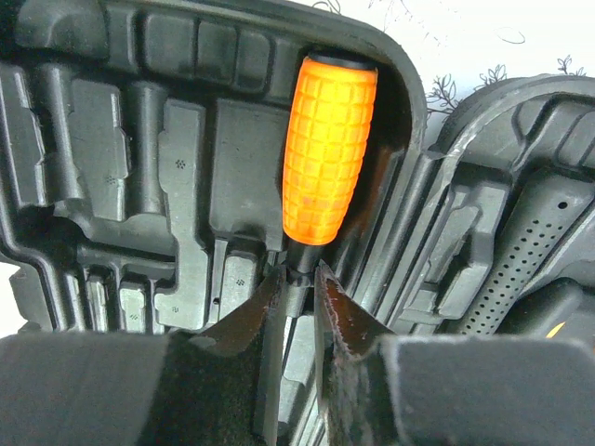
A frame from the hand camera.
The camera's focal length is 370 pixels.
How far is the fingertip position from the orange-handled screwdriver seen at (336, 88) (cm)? 7.6
